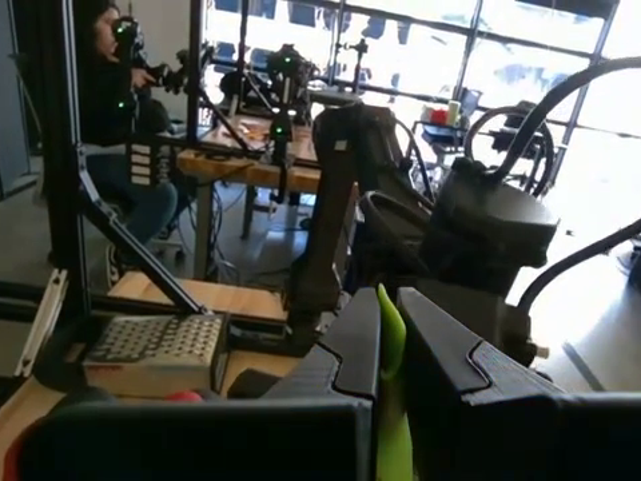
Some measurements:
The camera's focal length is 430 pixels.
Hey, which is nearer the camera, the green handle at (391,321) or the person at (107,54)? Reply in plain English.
Of the person at (107,54) and the green handle at (391,321), the one nearer the lens is the green handle.

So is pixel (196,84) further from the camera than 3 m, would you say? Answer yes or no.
no

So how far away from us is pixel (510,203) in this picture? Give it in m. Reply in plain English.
The z-distance from the camera to pixel (510,203) is 0.240 m.

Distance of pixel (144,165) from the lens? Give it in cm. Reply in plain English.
Relative to the camera, pixel (144,165) sits at a depth of 179.0 cm.

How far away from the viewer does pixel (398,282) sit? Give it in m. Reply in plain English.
Pixel (398,282) has a depth from the camera of 0.277 m.

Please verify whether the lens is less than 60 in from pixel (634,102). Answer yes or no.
no

